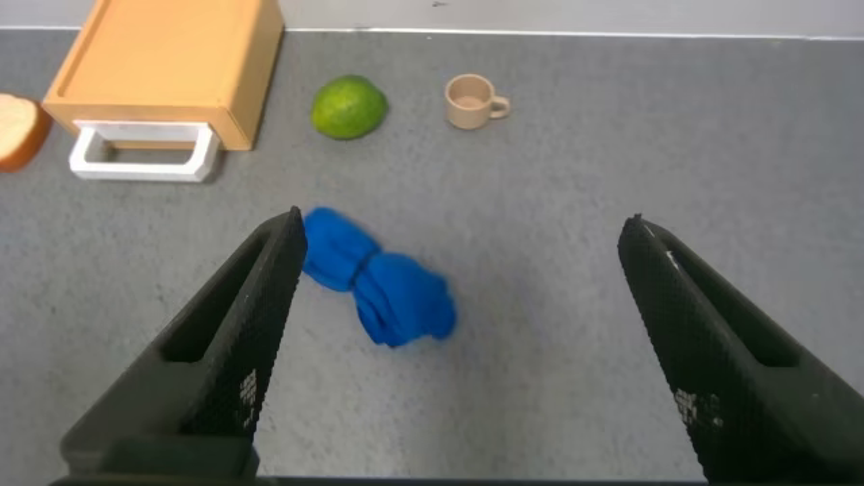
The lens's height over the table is 41.3 cm.
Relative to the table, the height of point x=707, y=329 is 33.0 cm.
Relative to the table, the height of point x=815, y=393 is 34.0 cm.
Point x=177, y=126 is 5.3 cm above the table.
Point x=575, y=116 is 0.0 cm above the table.
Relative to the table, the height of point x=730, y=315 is 32.9 cm.
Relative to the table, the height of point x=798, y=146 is 0.0 cm.
